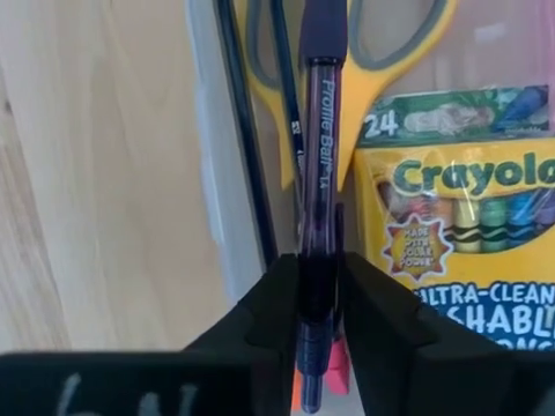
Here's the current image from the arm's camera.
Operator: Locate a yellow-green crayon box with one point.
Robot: (x=486, y=236)
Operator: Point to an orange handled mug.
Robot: Not in frame.
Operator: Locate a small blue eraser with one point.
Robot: Small blue eraser not visible.
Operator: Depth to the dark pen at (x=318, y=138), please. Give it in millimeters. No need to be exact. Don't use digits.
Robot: Ninety millimetres.
